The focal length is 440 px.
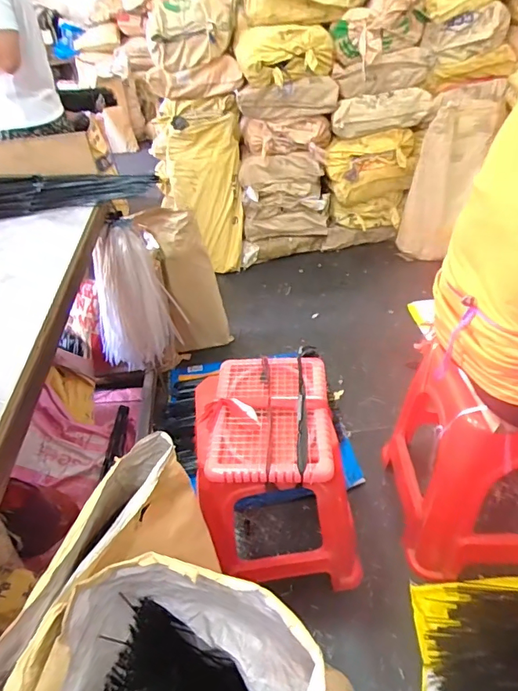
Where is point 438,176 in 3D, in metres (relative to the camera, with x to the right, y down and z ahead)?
(0.762, -0.716, 1.950)

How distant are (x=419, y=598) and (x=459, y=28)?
2042mm

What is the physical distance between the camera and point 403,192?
84.72 inches

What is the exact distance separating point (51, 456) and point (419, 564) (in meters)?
1.038

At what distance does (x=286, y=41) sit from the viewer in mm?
1739

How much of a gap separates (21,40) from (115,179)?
51.9 centimetres

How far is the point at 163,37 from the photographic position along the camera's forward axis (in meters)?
1.795

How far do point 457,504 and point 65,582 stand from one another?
79.3 centimetres

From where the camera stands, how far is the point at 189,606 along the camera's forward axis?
2.088 ft

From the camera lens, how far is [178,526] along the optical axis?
2.322 feet

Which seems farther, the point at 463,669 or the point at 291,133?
the point at 291,133

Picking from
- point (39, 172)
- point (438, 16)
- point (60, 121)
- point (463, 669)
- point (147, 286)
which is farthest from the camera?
point (438, 16)

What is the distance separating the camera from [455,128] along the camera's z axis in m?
1.903

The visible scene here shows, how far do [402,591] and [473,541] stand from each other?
0.210 metres

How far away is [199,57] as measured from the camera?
1884 mm

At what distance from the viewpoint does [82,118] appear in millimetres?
2396

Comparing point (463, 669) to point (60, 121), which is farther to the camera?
point (60, 121)

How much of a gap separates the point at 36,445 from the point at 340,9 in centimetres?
191.0

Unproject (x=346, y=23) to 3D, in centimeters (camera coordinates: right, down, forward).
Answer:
(33.5, -124.1, 178.3)

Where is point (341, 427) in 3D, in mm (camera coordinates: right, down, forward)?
(266, 265, 1432)

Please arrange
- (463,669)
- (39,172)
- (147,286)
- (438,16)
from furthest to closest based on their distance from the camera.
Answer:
1. (438,16)
2. (147,286)
3. (39,172)
4. (463,669)

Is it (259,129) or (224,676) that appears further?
(259,129)

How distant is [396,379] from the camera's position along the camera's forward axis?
1632 mm
